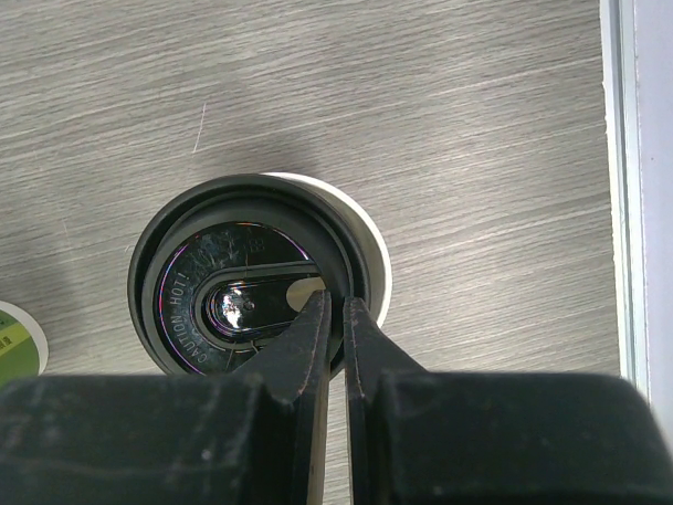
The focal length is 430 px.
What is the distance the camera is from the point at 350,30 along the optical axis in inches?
9.30

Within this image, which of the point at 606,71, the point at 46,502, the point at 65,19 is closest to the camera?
the point at 46,502

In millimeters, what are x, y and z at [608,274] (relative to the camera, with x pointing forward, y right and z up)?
(280, 180, -15)

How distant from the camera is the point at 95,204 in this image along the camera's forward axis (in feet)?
0.808

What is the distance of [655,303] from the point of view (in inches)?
11.99

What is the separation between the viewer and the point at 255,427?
44mm

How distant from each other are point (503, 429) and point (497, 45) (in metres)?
0.262

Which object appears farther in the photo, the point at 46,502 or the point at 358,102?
the point at 358,102

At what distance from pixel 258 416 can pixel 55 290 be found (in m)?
0.264

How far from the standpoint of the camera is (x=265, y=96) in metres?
0.240

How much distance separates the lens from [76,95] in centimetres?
23.3

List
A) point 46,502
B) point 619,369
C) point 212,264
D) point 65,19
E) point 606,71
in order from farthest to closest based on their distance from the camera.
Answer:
point 619,369 > point 606,71 > point 65,19 > point 212,264 > point 46,502

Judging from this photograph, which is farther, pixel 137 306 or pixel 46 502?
pixel 137 306

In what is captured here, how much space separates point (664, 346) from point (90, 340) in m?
0.394

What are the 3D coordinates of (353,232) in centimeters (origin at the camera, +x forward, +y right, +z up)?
(15.8, 0.6, 0.7)

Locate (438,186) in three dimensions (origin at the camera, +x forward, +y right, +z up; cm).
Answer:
(25.9, 6.1, 4.0)

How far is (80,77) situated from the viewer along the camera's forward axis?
0.231 meters

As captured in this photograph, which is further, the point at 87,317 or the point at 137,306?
the point at 87,317

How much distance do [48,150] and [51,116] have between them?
1.9 cm

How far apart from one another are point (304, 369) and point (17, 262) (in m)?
0.243

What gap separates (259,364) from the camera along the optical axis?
86 mm

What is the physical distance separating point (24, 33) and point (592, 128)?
32.1 centimetres

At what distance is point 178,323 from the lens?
15.1 cm
